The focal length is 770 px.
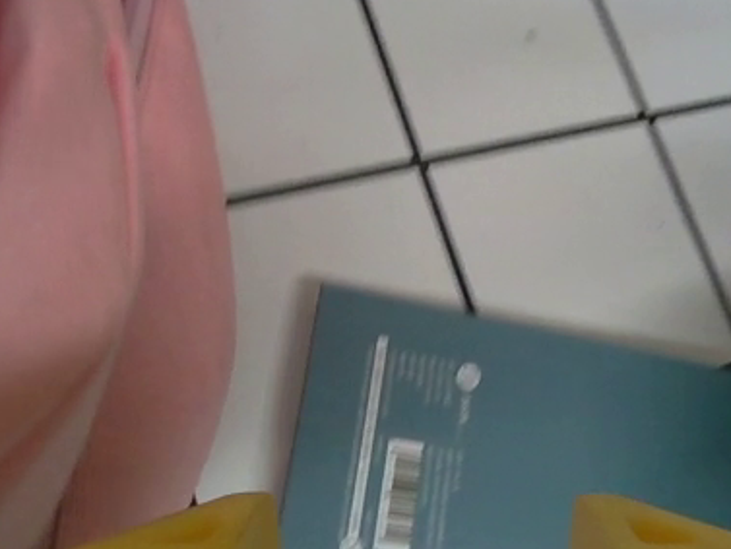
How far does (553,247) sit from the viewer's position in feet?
0.870

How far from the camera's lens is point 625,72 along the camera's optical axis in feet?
0.969

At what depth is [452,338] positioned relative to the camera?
0.760ft

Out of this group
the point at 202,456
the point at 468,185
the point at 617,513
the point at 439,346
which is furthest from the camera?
the point at 468,185

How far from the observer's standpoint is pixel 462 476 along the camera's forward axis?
0.221 metres

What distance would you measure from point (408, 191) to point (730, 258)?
129 millimetres

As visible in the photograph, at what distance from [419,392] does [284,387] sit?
4.0 cm

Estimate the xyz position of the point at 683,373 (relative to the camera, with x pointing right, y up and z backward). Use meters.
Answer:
(0.105, -0.033, -0.248)

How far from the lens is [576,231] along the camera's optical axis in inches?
10.60

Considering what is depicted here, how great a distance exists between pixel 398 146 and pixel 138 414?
0.124 metres

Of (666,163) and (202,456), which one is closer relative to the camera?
(202,456)

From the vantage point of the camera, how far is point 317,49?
26.2cm

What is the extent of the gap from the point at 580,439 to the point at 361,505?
2.80 inches

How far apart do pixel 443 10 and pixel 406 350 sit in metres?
0.132

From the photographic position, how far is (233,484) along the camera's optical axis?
216 mm

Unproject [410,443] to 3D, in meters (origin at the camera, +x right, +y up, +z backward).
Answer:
(0.013, -0.048, -0.220)

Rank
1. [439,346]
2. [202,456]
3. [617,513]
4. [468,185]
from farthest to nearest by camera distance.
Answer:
[468,185]
[439,346]
[202,456]
[617,513]

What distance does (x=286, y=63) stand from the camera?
0.846 feet

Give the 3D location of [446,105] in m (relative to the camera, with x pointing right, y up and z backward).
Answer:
(0.029, 0.060, -0.270)

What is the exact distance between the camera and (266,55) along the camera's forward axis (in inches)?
10.11

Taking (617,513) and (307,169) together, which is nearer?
(617,513)

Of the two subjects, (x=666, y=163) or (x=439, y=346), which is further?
(x=666, y=163)

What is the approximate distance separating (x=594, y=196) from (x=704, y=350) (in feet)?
0.222
